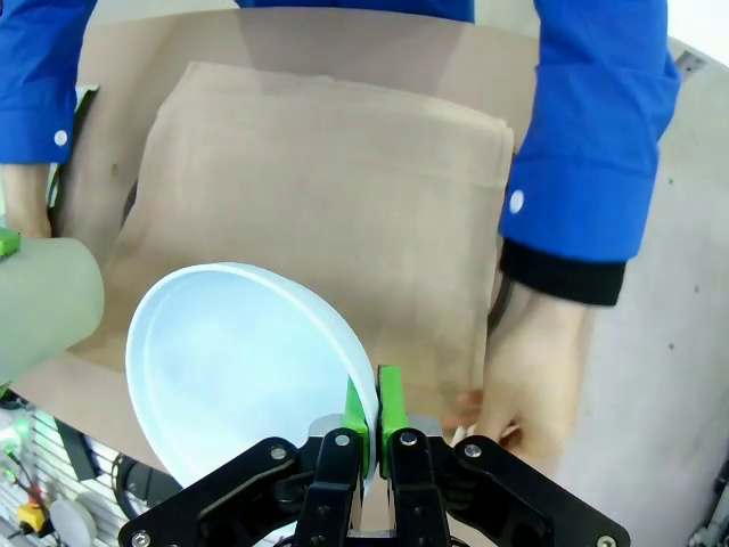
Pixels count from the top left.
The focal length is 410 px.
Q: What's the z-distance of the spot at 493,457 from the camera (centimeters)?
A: Estimated at 10.0 centimeters.
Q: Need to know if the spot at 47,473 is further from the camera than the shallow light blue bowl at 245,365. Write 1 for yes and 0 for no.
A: 1
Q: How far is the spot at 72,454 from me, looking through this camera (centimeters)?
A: 58.4 centimeters.
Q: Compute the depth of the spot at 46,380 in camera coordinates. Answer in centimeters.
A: 45.3 centimeters, roughly.
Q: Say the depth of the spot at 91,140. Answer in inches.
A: Looks like 18.0 inches.
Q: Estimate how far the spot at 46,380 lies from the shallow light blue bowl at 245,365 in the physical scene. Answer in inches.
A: Looks like 20.3 inches.
